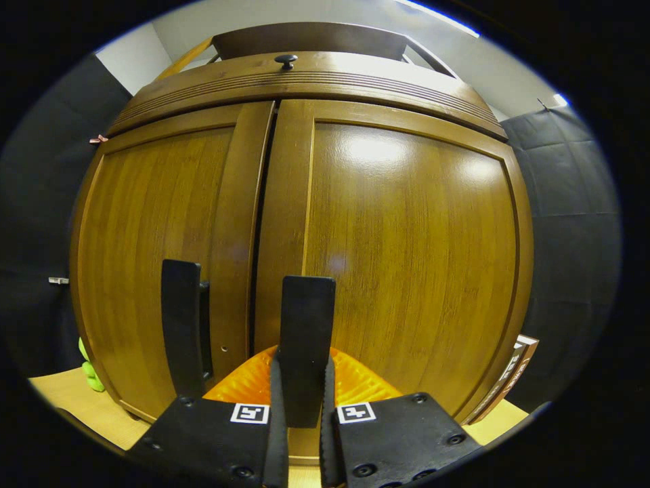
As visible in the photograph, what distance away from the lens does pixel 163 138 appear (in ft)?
0.532

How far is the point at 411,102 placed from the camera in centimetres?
17.3

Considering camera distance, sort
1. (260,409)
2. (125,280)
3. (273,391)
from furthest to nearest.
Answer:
(125,280)
(273,391)
(260,409)

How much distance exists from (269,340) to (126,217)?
0.200 metres

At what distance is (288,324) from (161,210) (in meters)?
0.163

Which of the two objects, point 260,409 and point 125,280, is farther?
point 125,280

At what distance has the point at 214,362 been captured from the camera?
0.484 ft

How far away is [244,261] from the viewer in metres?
0.159

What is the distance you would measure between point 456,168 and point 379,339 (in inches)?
7.32

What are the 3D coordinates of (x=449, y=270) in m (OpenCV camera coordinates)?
(0.104, 0.024, 0.160)

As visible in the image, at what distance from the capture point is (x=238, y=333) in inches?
5.99

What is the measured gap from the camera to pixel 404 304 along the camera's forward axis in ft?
0.512

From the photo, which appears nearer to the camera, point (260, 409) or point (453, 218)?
point (260, 409)

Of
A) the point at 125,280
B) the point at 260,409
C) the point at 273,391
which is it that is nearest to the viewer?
the point at 260,409

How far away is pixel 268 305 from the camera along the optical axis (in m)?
0.152

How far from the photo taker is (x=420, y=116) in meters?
0.174

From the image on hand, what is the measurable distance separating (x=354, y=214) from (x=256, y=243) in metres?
0.078

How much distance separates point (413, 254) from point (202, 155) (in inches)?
8.16

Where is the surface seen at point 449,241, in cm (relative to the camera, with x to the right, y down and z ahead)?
(10.5, -0.3, 16.2)

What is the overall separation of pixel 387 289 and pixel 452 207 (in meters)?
0.099

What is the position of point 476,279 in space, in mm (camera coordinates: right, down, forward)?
(138, 34, 160)

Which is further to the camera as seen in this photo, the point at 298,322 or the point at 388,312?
the point at 388,312

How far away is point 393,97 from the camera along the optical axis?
0.565 feet
